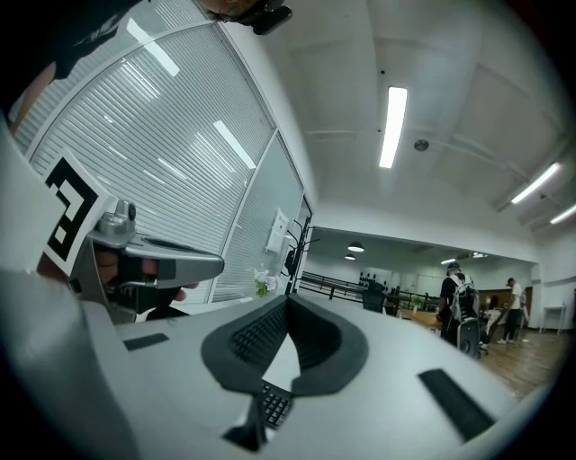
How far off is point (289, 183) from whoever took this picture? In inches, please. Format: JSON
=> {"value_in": 63.8}
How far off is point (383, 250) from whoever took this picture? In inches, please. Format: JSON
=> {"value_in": 204.9}
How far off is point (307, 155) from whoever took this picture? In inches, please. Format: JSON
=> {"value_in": 79.6}
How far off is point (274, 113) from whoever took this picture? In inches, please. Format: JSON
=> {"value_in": 44.3}
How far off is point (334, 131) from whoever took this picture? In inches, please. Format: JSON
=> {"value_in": 61.6}
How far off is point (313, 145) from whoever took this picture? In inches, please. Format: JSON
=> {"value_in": 87.8}
